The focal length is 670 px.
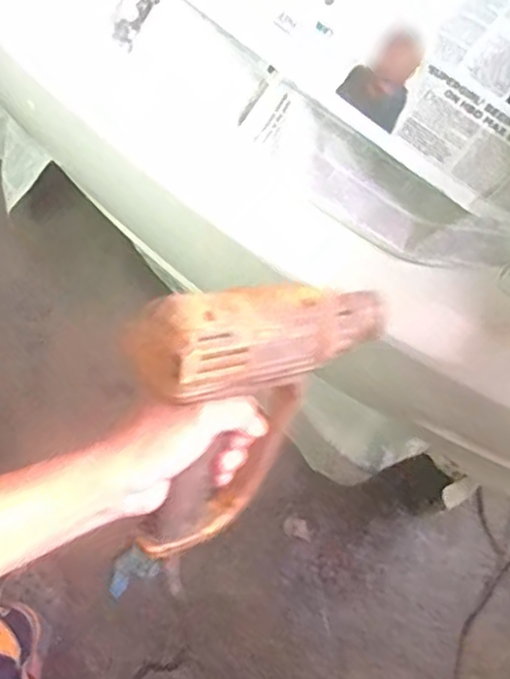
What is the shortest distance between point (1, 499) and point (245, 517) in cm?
96.5

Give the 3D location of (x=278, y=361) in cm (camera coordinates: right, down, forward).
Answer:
(1.7, 1.6, 48.5)

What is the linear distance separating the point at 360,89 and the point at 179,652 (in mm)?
1027

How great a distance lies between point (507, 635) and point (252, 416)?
1.073m

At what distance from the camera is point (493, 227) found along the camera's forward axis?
726mm

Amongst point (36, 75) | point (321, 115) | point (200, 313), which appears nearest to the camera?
point (200, 313)

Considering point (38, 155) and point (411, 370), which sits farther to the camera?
point (38, 155)

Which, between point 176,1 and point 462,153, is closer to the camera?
point 462,153

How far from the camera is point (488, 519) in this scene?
136.8 cm

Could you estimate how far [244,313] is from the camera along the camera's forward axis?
17.97 inches

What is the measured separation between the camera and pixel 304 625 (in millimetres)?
1318

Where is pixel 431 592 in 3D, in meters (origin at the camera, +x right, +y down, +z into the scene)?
(0.348, 0.496, 1.337)

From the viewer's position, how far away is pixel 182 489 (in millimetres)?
491

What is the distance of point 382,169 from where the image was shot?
79.6cm

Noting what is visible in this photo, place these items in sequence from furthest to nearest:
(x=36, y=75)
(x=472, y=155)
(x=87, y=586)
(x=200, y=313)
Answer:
(x=87, y=586)
(x=36, y=75)
(x=472, y=155)
(x=200, y=313)

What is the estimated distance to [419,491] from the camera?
1.377 metres

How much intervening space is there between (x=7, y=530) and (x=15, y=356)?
3.450ft

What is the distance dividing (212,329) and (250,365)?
4.4 centimetres

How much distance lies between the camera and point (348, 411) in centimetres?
115.1

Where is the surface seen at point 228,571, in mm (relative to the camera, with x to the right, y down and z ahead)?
(-51, 447, 1316)

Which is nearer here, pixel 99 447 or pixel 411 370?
pixel 99 447

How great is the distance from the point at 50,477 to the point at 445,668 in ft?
3.654

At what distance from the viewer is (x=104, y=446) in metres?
0.446
